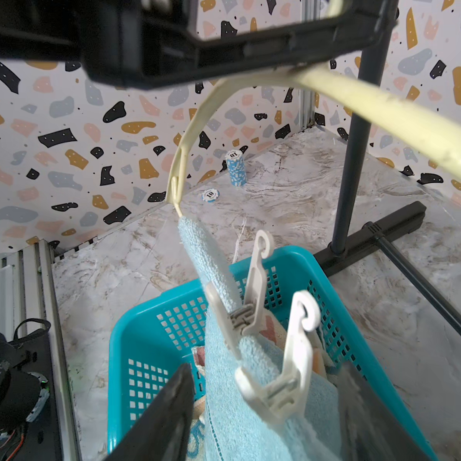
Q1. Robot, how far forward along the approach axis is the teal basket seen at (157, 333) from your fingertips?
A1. About 7.1in, forward only.

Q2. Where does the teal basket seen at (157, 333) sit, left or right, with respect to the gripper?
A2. Hmm, left.

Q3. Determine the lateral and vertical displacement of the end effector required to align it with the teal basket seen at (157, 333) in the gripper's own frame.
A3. It's 5.7in left and 6.9in down.

